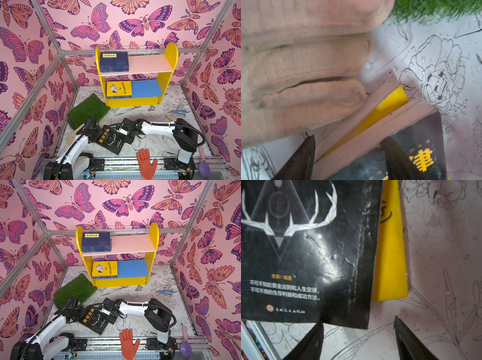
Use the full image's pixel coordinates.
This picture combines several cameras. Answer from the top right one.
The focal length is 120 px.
L/R offset from the jaws to the beige glove at <268, 54>:
Left 0.04 meters.
the beige glove at <268, 54> vertical alignment error from the gripper's centerline, hand camera:
Up 0.07 meters.
